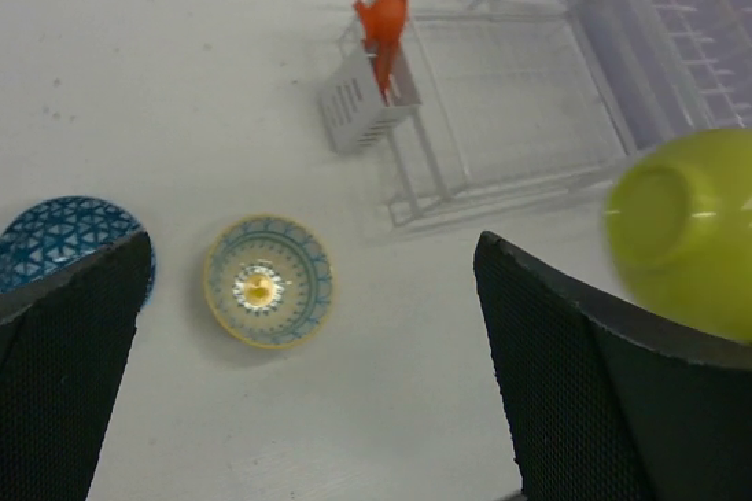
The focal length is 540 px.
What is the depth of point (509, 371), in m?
0.117
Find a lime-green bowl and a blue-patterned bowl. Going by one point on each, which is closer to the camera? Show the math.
Lime-green bowl: pixel (685, 214), depth: about 23.1 cm
Blue-patterned bowl: pixel (266, 268), depth: about 52.9 cm
Depths: 23.1 < 52.9
Closer to the camera: lime-green bowl
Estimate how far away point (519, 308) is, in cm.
10.9
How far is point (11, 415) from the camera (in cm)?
8.9
